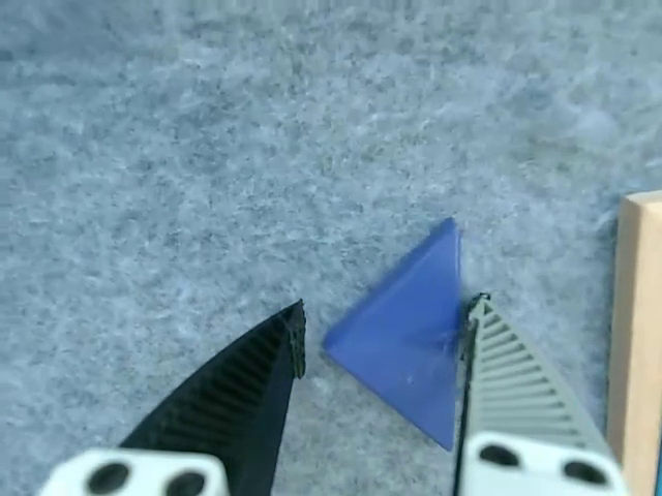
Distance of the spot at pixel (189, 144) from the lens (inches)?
4.4in
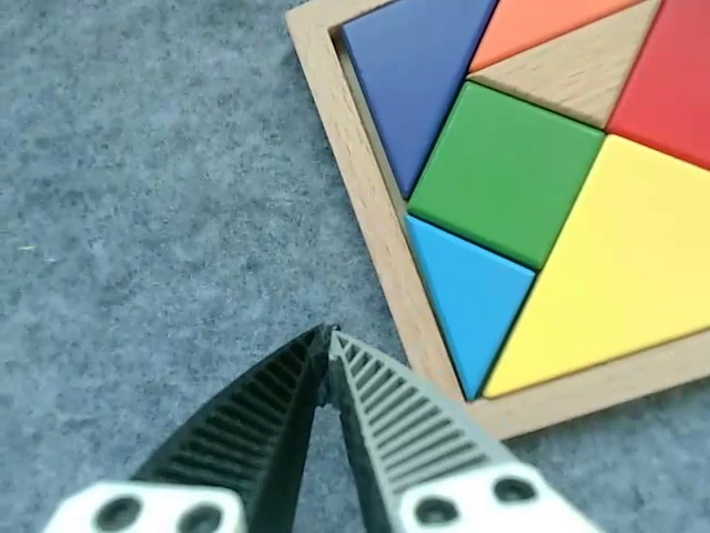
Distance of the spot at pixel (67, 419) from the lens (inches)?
5.7in
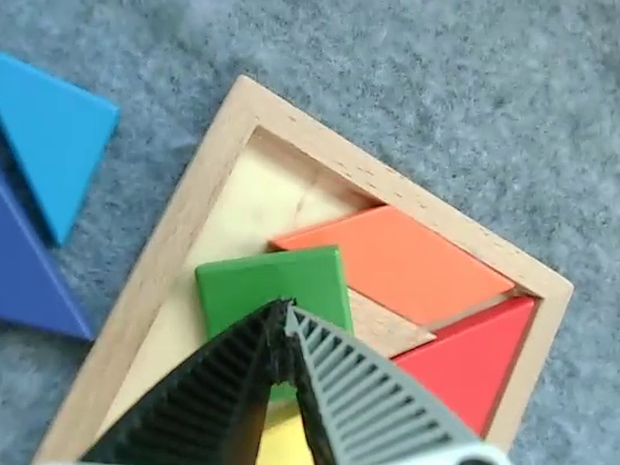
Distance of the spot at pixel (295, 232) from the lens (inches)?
5.4in
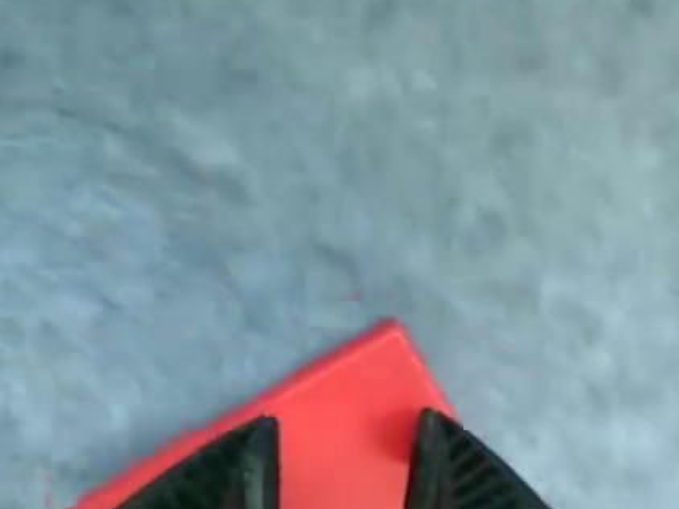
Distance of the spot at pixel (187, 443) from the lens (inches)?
5.1in
